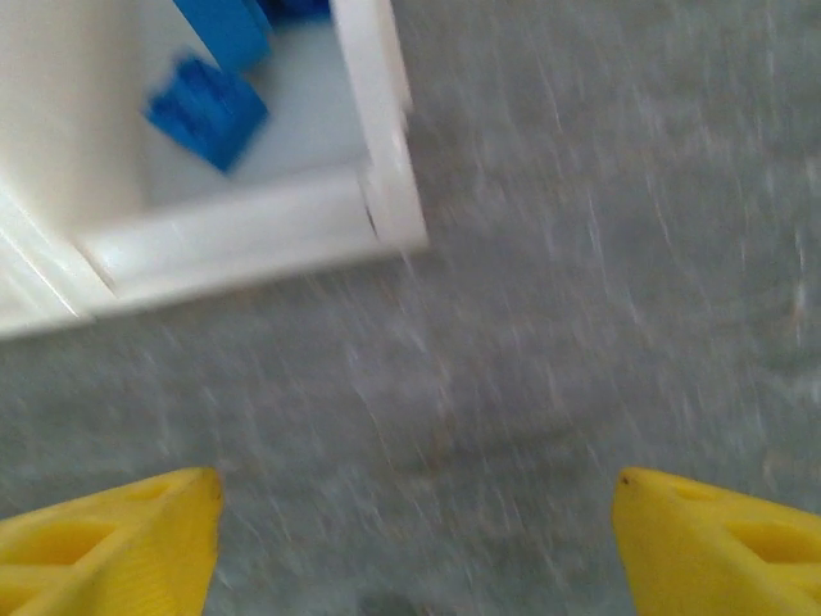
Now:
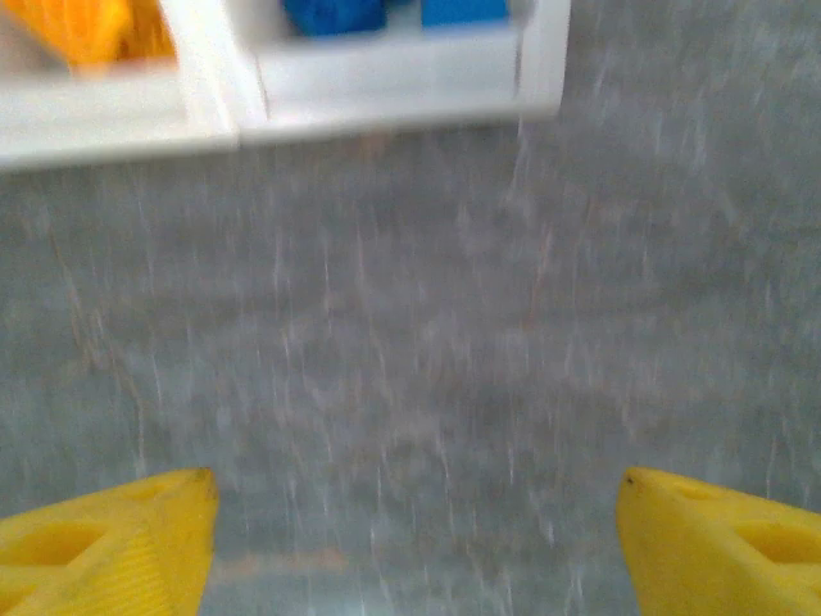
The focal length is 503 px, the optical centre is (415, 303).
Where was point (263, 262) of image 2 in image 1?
[148, 432]
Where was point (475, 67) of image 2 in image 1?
[323, 215]
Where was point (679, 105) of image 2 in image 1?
[568, 199]
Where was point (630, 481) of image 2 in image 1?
on the gripper
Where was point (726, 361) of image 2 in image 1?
hidden
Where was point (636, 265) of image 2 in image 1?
[544, 387]
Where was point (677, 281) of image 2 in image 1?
[591, 401]
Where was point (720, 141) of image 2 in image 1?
[617, 235]
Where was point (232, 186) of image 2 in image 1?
[107, 349]
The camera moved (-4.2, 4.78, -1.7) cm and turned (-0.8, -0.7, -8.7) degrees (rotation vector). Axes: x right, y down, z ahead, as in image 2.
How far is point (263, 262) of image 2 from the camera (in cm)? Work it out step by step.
In image 1: (148, 432)
Lens distortion: small
Without the rotation = (148, 432) rotated by (0.8, 0.7, 8.7) degrees = (141, 383)
Shift in x = 141 − 263 = -122 px
Pixels from centre = 141 − 415 = -274 px
Depth = (focal length × move right − pixels from centre × move ahead) / shift = (503 × (-4.2) − (-274) × (-1.7)) / (-122) = (-2112.6 − 465.8) / (-122) = -2578.4 / (-122) = 21.1 cm
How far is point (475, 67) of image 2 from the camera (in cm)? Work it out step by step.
In image 1: (323, 215)
Lens distortion: small
Without the rotation = (323, 215) rotated by (0.8, 0.7, 8.7) degrees = (344, 195)
Shift in x = 344 − 475 = -131 px
Pixels from centre = 344 − 415 = -71 px
Depth = (focal length × move right − pixels from centre × move ahead) / shift = (503 × (-4.2) − (-71) × (-1.7)) / (-131) = (-2112.6 − 120.7) / (-131) = -2233.3 / (-131) = 17.0 cm
